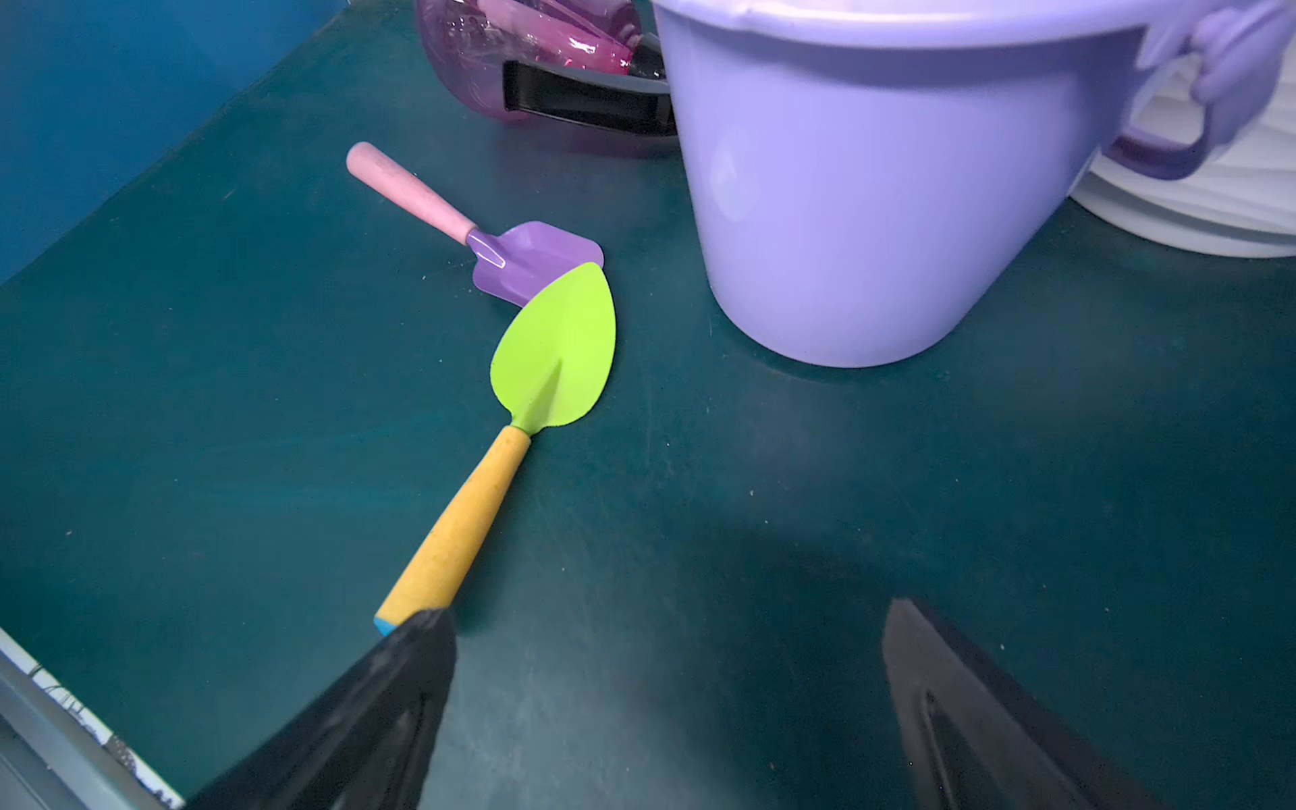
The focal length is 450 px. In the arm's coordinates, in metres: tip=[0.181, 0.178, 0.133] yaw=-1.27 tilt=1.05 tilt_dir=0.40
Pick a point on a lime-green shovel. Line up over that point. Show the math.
Lime-green shovel: at (551, 364)
Going straight down, the gripper lands at: (705, 680)
Gap right in the picture: about -0.086 m
Gap up in the picture: about 0.157 m
Picture right, in the arm's axes = (cos(yaw), sin(yaw)) = (cos(-1.27), sin(-1.27)) = (0.296, -0.955)
Picture up, in the arm's axes = (-sin(yaw), cos(yaw)) = (0.955, 0.296)
Move = gap right * picture right + gap up * picture up = -0.086 * (0.296, -0.955) + 0.157 * (0.955, 0.296) = (0.124, 0.129) m
Goal = tip + move = (0.181, 0.178) + (0.124, 0.129) = (0.305, 0.307) m
Distance to move = sqrt(0.124^2 + 0.129^2) = 0.179 m
Lined up before moving (within 0.02 m)? 0.179 >= 0.02, so no
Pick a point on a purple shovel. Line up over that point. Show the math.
Purple shovel: at (524, 257)
Going straight down, the gripper lands at: (705, 680)
Gap right in the picture: about -0.118 m
Gap up in the picture: about 0.248 m
Picture right, in the arm's axes = (cos(yaw), sin(yaw)) = (cos(-1.27), sin(-1.27)) = (0.296, -0.955)
Picture up, in the arm's axes = (-sin(yaw), cos(yaw)) = (0.955, 0.296)
Move = gap right * picture right + gap up * picture up = -0.118 * (0.296, -0.955) + 0.248 * (0.955, 0.296) = (0.202, 0.186) m
Goal = tip + move = (0.181, 0.178) + (0.202, 0.186) = (0.383, 0.364) m
Distance to move = sqrt(0.202^2 + 0.186^2) = 0.275 m
Lined up before moving (within 0.02 m)? 0.275 >= 0.02, so no
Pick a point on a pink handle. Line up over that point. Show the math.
Pink handle: at (371, 164)
Going straight down, the gripper lands at: (705, 680)
Gap right in the picture: about -0.219 m
Gap up in the picture: about 0.293 m
Picture right, in the arm's axes = (cos(yaw), sin(yaw)) = (cos(-1.27), sin(-1.27)) = (0.296, -0.955)
Picture up, in the arm's axes = (-sin(yaw), cos(yaw)) = (0.955, 0.296)
Move = gap right * picture right + gap up * picture up = -0.219 * (0.296, -0.955) + 0.293 * (0.955, 0.296) = (0.215, 0.296) m
Goal = tip + move = (0.181, 0.178) + (0.215, 0.296) = (0.396, 0.474) m
Distance to move = sqrt(0.215^2 + 0.296^2) = 0.366 m
Lined up before moving (within 0.02 m)? 0.366 >= 0.02, so no
